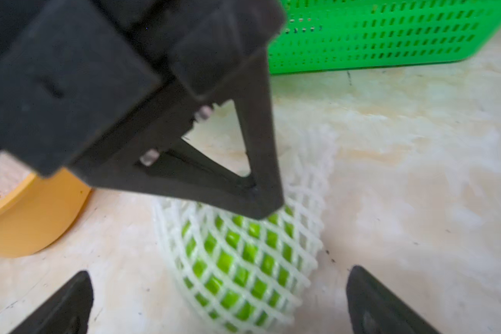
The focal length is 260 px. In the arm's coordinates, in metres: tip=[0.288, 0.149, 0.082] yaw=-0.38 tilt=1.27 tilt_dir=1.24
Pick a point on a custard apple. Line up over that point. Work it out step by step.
Custard apple: pixel (226, 297)
Going straight down, the gripper lands at: (225, 312)
Offset right in the image: about 0.000 m
Offset up in the image: about 0.005 m
Image right, in the arm's axes = (cos(yaw), sin(yaw)) = (cos(-0.38), sin(-0.38)) = (0.929, -0.371)
Image up, in the arm's axes = (-sin(yaw), cos(yaw)) = (0.371, 0.929)
Move = offset right * image right + offset up * image up = 0.000 * (0.929, -0.371) + 0.005 * (0.371, 0.929) = (0.002, 0.005) m
Goal = tip + move = (0.288, 0.149) + (0.002, 0.005) = (0.290, 0.154) m
Length of the move = sqrt(0.002^2 + 0.005^2) = 0.005 m
Lined up to begin with (within 0.02 m)? 0.005 < 0.02, so yes
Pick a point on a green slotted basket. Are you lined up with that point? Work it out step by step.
Green slotted basket: pixel (401, 15)
Going straight down, the gripper lands at: (225, 312)
Offset right in the image: about 0.158 m
Offset up in the image: about 0.193 m
Image right, in the arm's axes = (cos(yaw), sin(yaw)) = (cos(-0.38), sin(-0.38)) = (0.929, -0.371)
Image up, in the arm's axes = (-sin(yaw), cos(yaw)) = (0.371, 0.929)
Move = offset right * image right + offset up * image up = 0.158 * (0.929, -0.371) + 0.193 * (0.371, 0.929) = (0.218, 0.121) m
Goal = tip + move = (0.288, 0.149) + (0.218, 0.121) = (0.506, 0.270) m
Length of the move = sqrt(0.218^2 + 0.121^2) = 0.249 m
Lined up (within 0.02 m)? 0.249 >= 0.02, so no
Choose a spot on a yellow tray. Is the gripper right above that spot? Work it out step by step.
Yellow tray: pixel (23, 229)
Going straight down, the gripper lands at: (225, 312)
Offset right in the image: about -0.134 m
Offset up in the image: about 0.049 m
Image right, in the arm's axes = (cos(yaw), sin(yaw)) = (cos(-0.38), sin(-0.38)) = (0.929, -0.371)
Image up, in the arm's axes = (-sin(yaw), cos(yaw)) = (0.371, 0.929)
Move = offset right * image right + offset up * image up = -0.134 * (0.929, -0.371) + 0.049 * (0.371, 0.929) = (-0.106, 0.095) m
Goal = tip + move = (0.288, 0.149) + (-0.106, 0.095) = (0.182, 0.244) m
Length of the move = sqrt((-0.106)^2 + 0.095^2) = 0.142 m
Lined up (within 0.02 m)? 0.142 >= 0.02, so no
